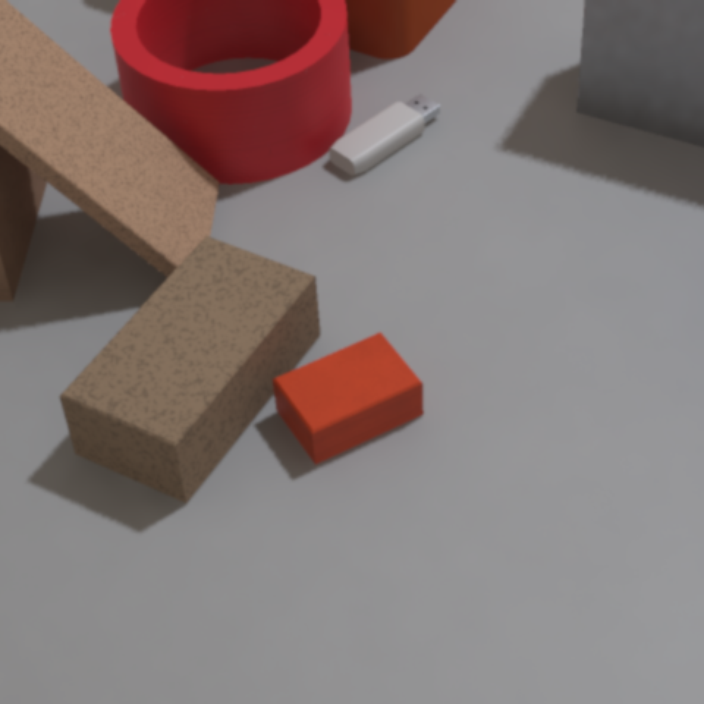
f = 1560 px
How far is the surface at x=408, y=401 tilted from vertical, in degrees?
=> 0°.
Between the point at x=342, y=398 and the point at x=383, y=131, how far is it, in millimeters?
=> 156 mm.
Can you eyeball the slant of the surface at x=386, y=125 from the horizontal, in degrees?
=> 1°.
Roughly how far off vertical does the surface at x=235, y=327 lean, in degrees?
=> 90°.
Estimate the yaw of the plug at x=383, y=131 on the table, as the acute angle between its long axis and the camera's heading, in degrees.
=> 48°.
